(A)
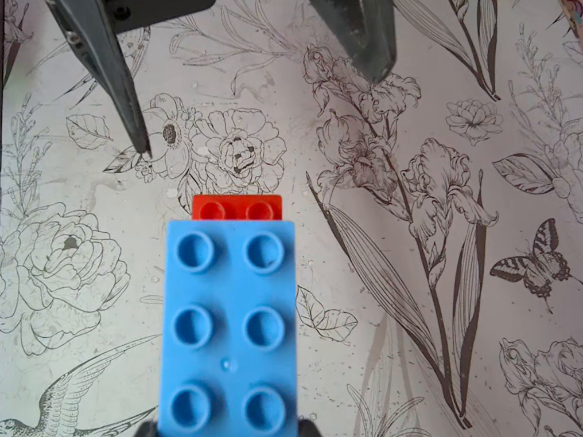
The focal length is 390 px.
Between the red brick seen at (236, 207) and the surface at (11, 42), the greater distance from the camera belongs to the surface at (11, 42).
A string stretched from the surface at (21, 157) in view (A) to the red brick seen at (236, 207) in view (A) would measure 15 inches.
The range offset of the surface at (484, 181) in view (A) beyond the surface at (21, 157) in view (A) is 4 inches.
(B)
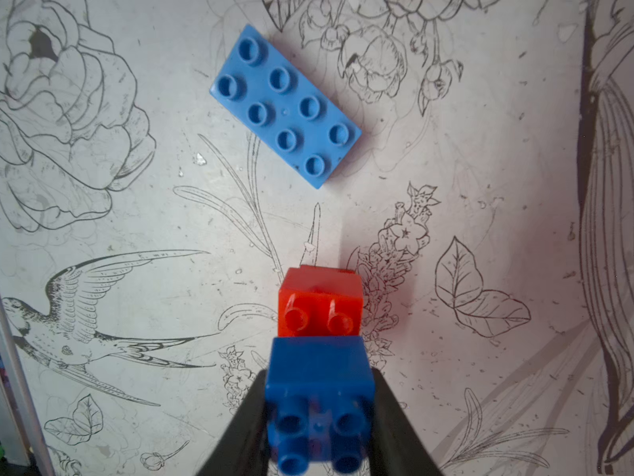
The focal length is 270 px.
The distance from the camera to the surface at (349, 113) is 5 inches.
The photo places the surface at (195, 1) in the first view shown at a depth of 7 inches.
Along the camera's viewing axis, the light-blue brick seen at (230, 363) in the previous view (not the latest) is 3 inches out.
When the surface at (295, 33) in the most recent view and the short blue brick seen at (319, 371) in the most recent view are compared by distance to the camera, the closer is the short blue brick seen at (319, 371) in the most recent view.
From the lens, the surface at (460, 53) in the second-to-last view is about 20 inches away.
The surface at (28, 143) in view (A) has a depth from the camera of 15 inches.
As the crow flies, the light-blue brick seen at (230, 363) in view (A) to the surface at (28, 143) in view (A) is 17 inches.
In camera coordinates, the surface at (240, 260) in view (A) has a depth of 4 inches.
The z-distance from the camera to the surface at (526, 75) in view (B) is 5 inches.
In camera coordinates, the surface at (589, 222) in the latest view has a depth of 5 inches.
